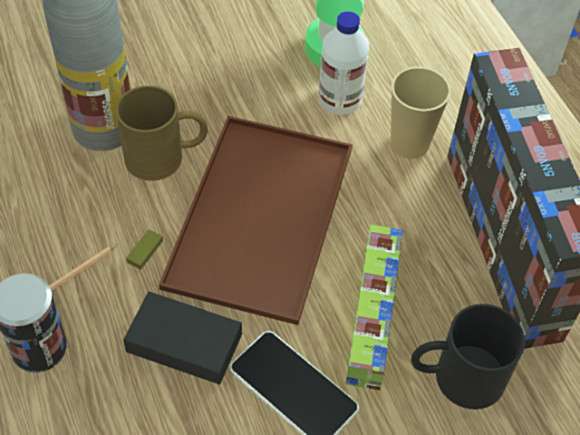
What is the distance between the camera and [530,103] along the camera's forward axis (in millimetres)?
1160

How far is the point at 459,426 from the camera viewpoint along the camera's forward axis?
3.755 ft

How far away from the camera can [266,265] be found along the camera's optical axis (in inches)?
49.49

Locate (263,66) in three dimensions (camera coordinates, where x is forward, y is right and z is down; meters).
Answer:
(1.457, -0.039, -0.220)

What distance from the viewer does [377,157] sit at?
1.37m

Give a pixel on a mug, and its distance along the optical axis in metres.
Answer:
(156,144), 1.272 metres

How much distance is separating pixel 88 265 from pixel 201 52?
1.300 ft

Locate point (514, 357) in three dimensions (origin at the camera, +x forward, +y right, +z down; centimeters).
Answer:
(113.1, 25.4, 15.9)

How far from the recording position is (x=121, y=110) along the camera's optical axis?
4.232ft

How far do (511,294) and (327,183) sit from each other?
0.954 ft

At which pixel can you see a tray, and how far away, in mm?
[258,220], 1296 mm

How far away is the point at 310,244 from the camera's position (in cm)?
127.8

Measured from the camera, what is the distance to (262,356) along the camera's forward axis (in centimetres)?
117.9

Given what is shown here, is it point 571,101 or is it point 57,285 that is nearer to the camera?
point 57,285

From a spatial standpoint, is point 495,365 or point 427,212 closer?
point 495,365

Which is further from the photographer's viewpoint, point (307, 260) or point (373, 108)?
point (373, 108)

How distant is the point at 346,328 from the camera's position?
1.21m

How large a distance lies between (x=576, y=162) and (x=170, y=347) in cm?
61.8

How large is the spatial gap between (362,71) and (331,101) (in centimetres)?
6.8
